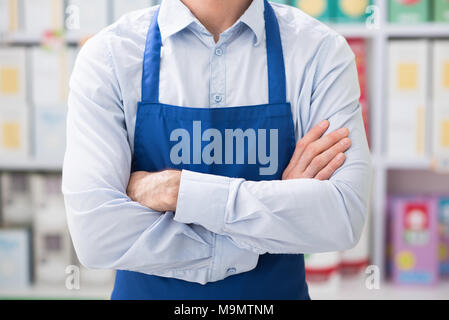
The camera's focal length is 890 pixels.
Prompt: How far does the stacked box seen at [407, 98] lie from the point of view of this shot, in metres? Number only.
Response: 2.150

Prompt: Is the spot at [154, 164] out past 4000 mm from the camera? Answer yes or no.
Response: No.

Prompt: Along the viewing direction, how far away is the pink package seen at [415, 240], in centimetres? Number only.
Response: 217.4

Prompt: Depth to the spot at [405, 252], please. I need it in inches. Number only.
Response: 85.9

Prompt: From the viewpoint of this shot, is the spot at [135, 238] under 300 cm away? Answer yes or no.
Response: Yes.

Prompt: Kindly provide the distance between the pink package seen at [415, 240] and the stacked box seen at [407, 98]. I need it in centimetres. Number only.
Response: 34.5

